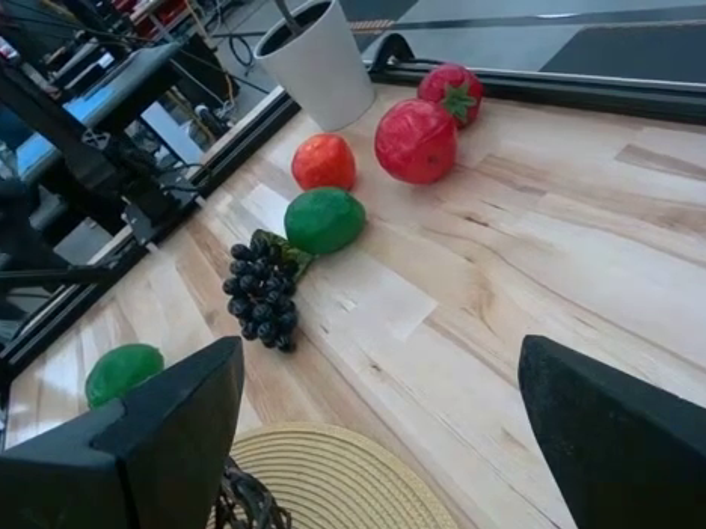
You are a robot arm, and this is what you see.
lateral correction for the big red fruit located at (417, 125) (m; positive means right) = 0.062
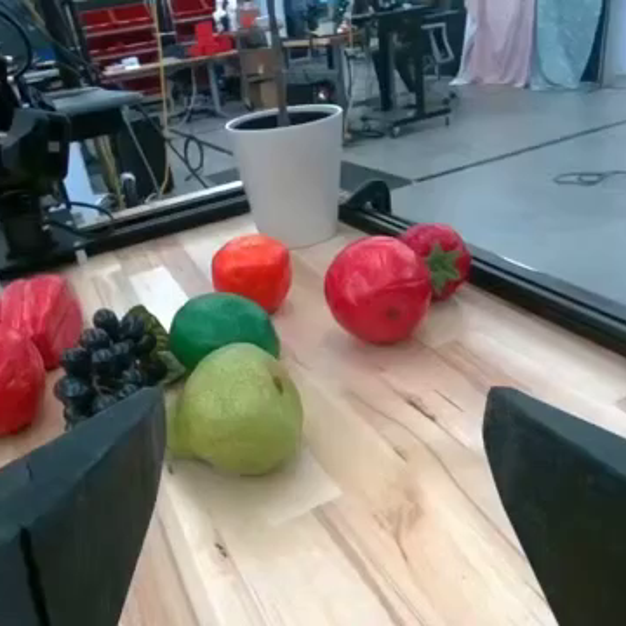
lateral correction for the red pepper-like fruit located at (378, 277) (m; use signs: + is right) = 0.064
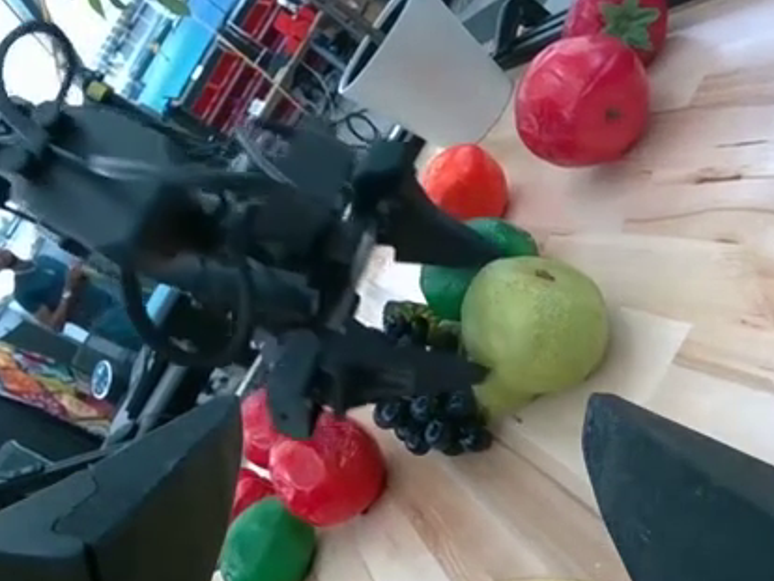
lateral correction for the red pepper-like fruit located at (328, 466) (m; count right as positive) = -0.032
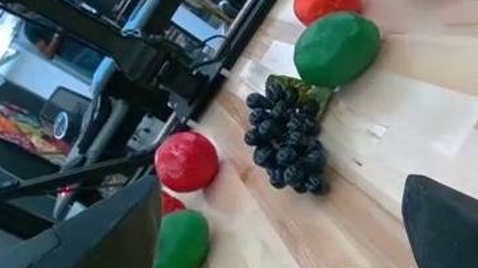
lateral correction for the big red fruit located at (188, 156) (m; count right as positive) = -0.083
